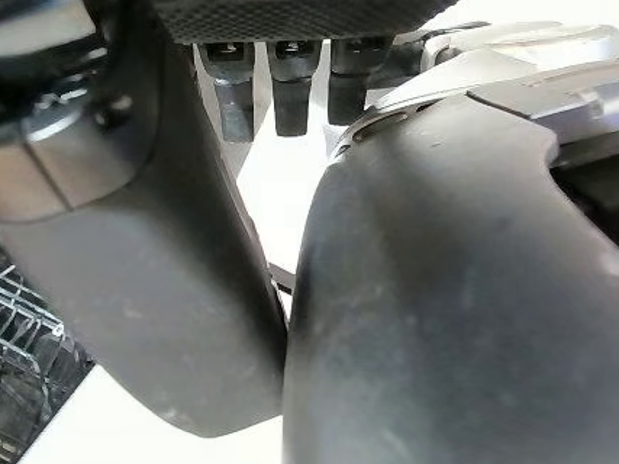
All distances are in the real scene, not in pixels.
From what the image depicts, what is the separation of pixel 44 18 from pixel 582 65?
4.73 inches

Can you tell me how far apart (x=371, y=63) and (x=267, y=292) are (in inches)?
3.56

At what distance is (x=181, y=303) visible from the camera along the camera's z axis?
0.214 ft

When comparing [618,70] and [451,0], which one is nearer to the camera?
[451,0]

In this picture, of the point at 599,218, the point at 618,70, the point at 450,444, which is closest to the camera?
the point at 450,444

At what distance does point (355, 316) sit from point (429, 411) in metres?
0.018

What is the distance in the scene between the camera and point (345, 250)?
0.258ft

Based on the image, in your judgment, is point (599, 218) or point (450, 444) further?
point (599, 218)

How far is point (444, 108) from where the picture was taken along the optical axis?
4.31 inches

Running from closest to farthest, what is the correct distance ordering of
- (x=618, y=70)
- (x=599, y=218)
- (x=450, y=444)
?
1. (x=450, y=444)
2. (x=599, y=218)
3. (x=618, y=70)

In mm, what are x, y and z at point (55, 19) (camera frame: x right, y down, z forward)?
(-28, -23, 45)

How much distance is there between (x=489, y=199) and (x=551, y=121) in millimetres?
33

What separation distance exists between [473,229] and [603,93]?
58mm

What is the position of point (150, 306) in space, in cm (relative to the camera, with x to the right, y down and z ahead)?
(-2.4, 1.1, 6.3)

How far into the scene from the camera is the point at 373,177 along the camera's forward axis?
0.303 feet

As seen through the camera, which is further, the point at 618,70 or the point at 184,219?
the point at 618,70

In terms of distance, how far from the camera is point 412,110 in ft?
0.404

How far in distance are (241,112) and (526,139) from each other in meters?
0.106

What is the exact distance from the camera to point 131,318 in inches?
2.50

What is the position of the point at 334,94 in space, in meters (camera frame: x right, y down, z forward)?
(0.009, -0.052, 0.166)

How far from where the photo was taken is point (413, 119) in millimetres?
114

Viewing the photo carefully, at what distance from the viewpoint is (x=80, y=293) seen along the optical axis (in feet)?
0.190

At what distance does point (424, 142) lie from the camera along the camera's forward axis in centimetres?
9.7
